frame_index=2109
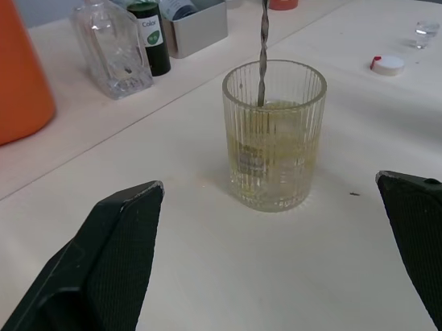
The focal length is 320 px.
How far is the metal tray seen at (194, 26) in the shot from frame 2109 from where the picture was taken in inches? 17
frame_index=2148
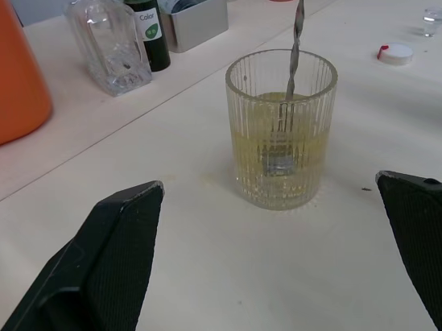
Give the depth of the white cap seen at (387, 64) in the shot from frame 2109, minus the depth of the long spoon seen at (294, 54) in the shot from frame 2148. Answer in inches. 7
